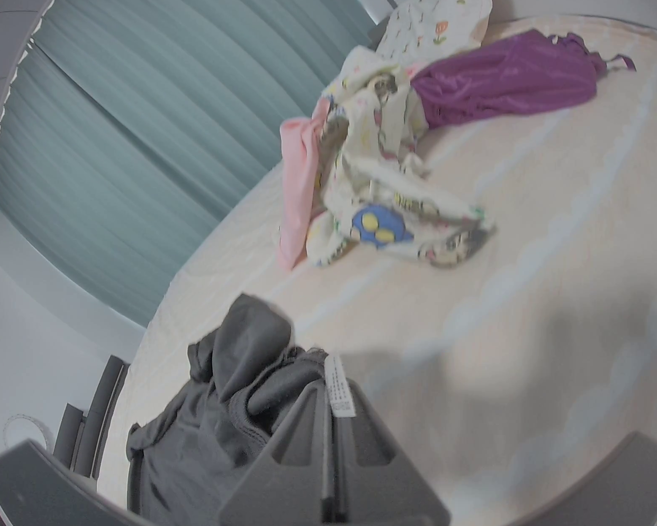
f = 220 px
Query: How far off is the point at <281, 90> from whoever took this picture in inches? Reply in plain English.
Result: Somewhere near 42.8 in.
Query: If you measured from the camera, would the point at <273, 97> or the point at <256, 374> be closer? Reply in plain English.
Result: That would be the point at <256, 374>.
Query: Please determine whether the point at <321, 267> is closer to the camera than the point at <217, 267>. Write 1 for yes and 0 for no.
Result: 1
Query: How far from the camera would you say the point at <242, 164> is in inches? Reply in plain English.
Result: The depth is 51.3 in.
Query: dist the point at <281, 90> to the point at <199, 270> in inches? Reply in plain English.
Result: Looks like 44.7 in.
